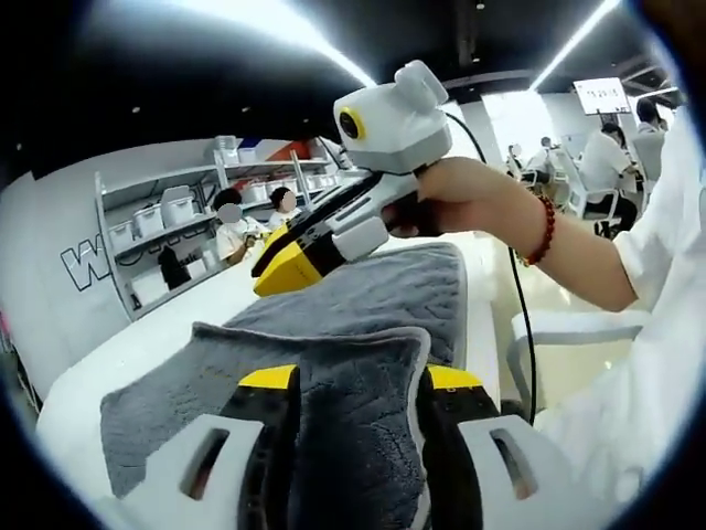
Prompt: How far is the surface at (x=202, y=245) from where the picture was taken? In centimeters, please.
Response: about 231.2 centimeters

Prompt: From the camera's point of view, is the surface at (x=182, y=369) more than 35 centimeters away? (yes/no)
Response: no

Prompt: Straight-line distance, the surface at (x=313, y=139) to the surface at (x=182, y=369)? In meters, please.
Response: about 5.042 meters

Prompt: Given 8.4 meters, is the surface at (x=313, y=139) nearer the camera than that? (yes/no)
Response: yes

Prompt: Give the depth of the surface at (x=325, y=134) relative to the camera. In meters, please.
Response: about 4.473 meters

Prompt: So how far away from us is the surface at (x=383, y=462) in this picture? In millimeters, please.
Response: about 76 millimeters

